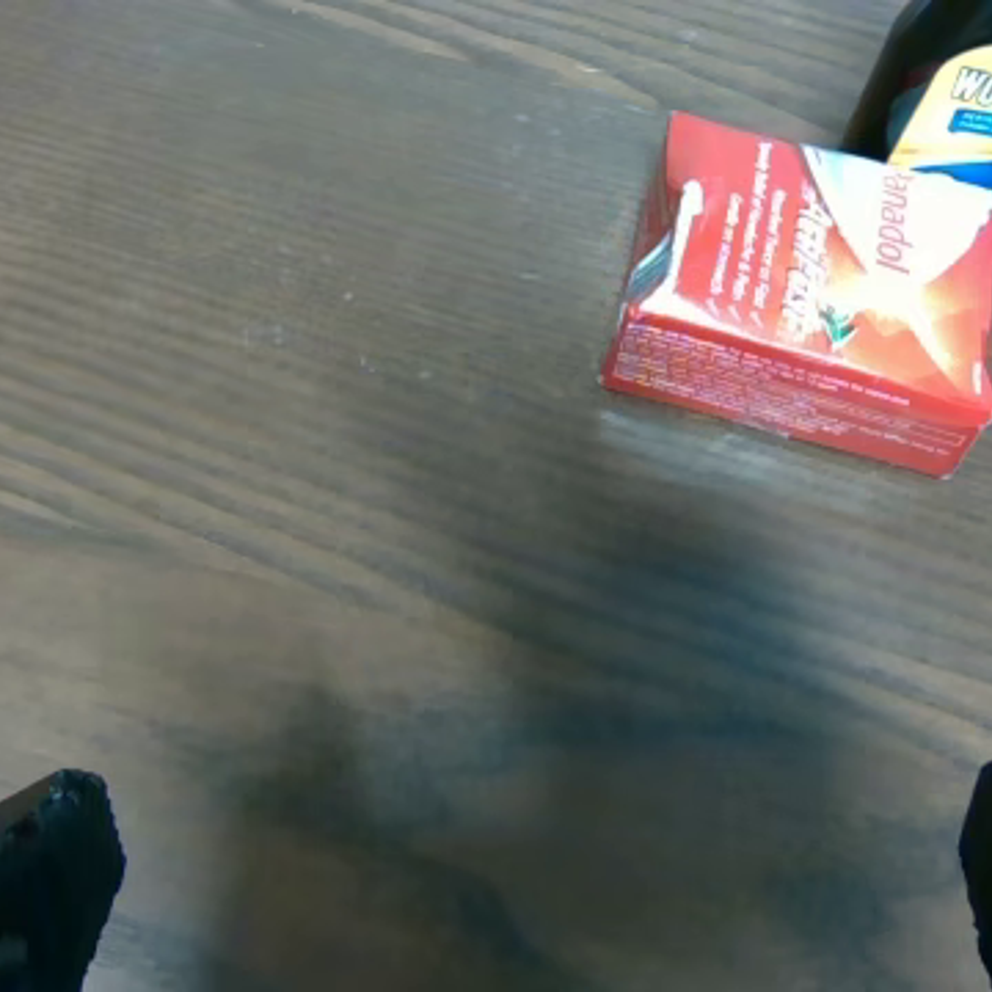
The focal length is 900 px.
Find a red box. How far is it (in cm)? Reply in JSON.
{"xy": [803, 326], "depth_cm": 19.7}
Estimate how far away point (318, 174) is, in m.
0.252
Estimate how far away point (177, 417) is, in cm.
21.2
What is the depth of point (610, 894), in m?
0.169
